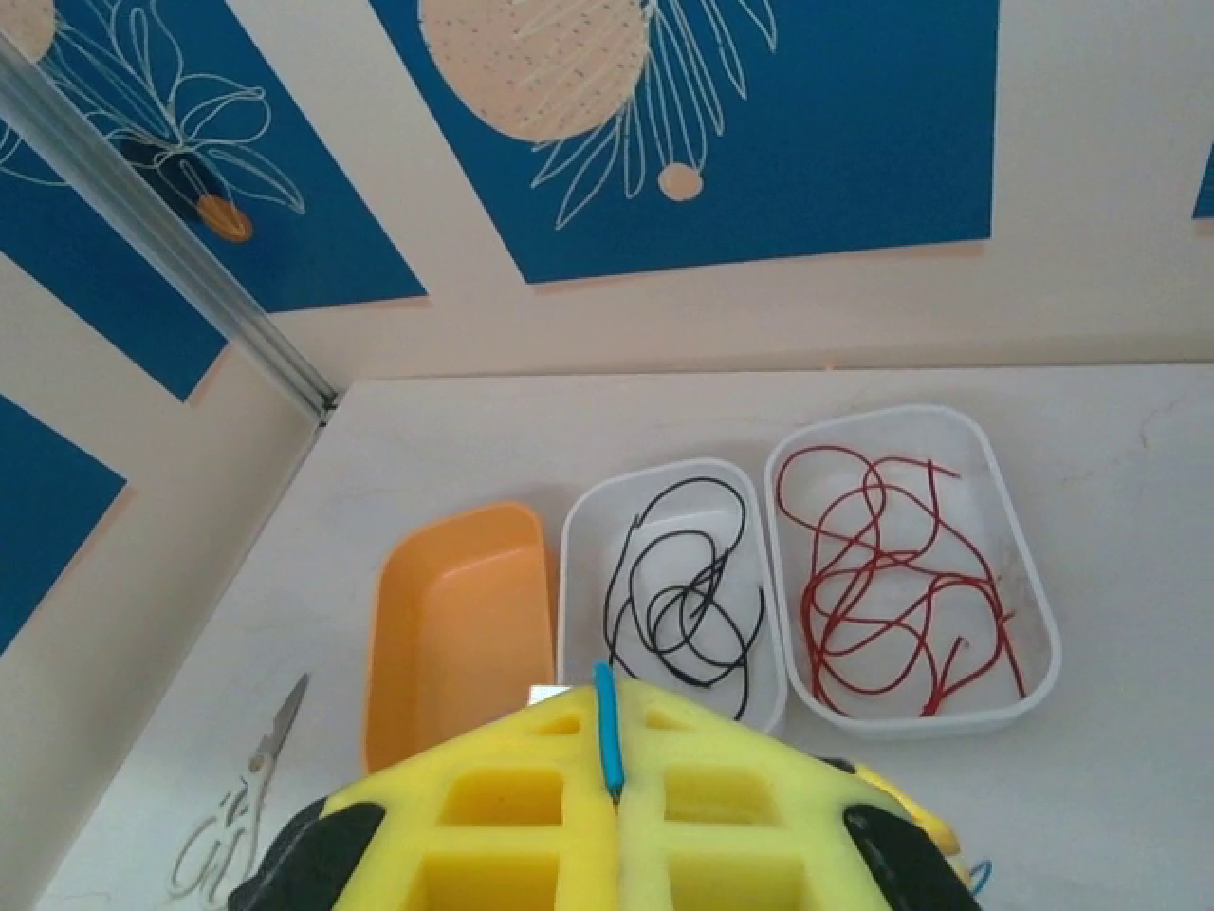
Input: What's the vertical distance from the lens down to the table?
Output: 54.5 centimeters
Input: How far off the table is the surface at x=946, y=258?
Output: 11.3 centimeters
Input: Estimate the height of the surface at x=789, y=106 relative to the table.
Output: 26.2 centimeters
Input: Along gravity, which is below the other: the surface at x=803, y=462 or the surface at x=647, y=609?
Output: the surface at x=647, y=609
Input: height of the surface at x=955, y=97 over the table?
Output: 24.8 centimeters
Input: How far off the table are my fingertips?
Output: 45.6 centimeters
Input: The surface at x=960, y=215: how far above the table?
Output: 15.2 centimeters
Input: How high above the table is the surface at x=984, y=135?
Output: 21.6 centimeters
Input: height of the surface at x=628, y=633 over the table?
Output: 0.0 centimeters
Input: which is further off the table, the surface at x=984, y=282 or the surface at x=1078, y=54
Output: the surface at x=1078, y=54
